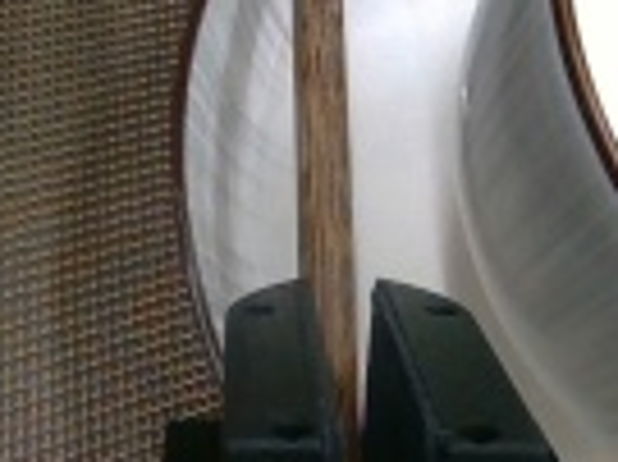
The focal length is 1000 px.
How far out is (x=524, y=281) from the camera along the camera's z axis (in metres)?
0.120

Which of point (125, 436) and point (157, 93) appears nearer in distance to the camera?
point (125, 436)

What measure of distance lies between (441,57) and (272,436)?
11.3 cm

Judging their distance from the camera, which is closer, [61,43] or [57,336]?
[57,336]

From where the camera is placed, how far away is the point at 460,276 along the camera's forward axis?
0.164 m

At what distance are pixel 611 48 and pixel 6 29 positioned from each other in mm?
100

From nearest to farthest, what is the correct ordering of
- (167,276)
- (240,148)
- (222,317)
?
(222,317), (240,148), (167,276)

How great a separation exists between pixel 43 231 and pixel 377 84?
6.1 cm

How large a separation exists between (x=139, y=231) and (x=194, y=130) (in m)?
0.035

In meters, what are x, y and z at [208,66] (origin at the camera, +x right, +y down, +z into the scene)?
(-0.014, -0.022, 0.138)

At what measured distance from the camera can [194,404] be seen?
15.3 cm

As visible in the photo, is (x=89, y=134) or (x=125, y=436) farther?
(x=89, y=134)

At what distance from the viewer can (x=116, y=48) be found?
0.586 ft

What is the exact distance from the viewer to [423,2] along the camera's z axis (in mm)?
180

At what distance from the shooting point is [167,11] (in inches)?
7.28

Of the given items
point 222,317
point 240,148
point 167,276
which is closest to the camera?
point 222,317

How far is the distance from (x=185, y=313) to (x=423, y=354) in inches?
2.97

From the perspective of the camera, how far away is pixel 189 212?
0.414ft

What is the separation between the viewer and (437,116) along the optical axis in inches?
6.83

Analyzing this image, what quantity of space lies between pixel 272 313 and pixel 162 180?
0.243ft

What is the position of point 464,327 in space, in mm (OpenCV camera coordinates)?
(16, 10, 106)

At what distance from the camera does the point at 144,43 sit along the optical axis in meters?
0.181

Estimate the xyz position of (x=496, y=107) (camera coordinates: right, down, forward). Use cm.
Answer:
(2.2, -1.4, 12.0)
